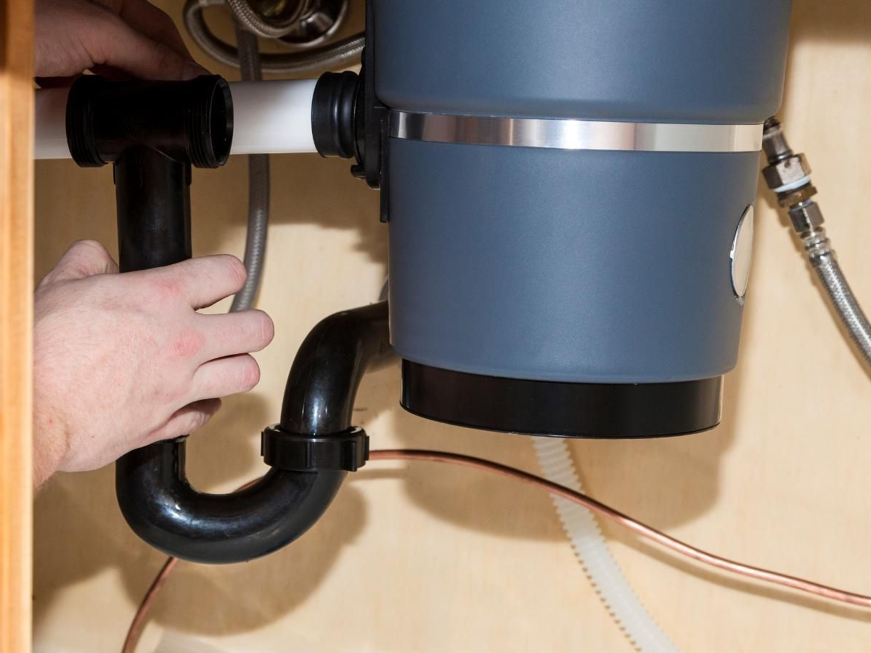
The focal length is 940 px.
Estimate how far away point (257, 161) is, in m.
0.81
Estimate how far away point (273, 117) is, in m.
0.59
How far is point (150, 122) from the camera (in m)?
0.57
